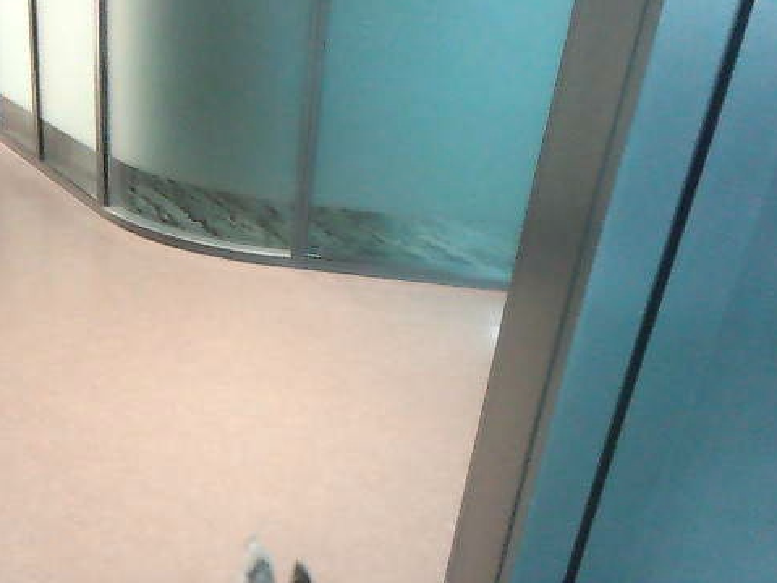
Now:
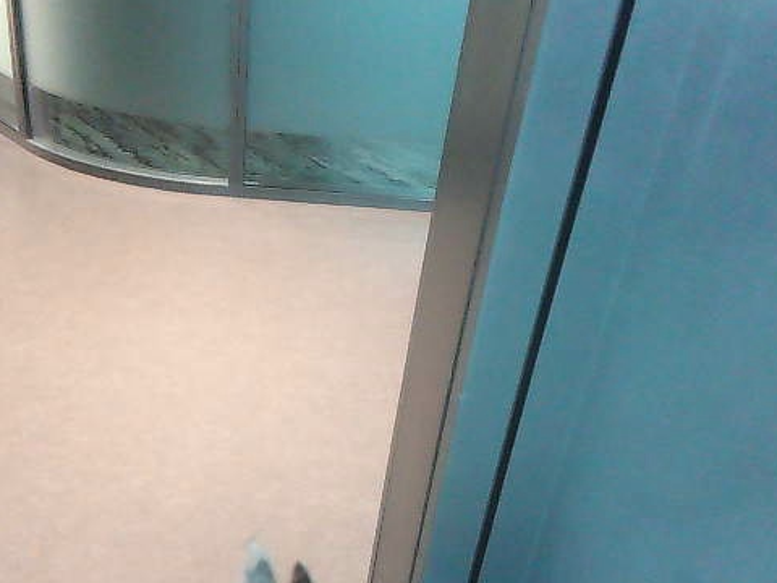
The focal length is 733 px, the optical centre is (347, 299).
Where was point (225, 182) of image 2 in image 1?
[288, 253]
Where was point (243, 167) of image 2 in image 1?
[306, 240]
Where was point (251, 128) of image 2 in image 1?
[316, 204]
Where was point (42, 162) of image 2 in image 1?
[116, 229]
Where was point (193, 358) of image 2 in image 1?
[247, 426]
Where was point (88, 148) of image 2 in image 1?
[160, 217]
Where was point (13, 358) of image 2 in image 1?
[74, 416]
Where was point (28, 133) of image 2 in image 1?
[105, 201]
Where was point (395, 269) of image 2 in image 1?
[452, 347]
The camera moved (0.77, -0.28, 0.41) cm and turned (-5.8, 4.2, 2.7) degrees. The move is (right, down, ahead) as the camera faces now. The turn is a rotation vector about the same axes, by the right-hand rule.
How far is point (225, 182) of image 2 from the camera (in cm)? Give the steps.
In image 1: (288, 253)
Lens distortion: small
With the camera's turn undone = (288, 253) rotated by (5.8, -4.2, -2.7) degrees = (229, 181)
Disparity in x = 229 - 225 = 4 px, too small to triangulate
Depth by eye ≈ 249.9 cm
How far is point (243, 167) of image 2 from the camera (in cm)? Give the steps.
In image 1: (306, 240)
Lens distortion: small
With the camera's turn undone = (306, 240) rotated by (5.8, -4.2, -2.7) degrees = (246, 167)
Disparity in x = 246 - 243 = 3 px, too small to triangulate
Depth by eye ≈ 250.9 cm
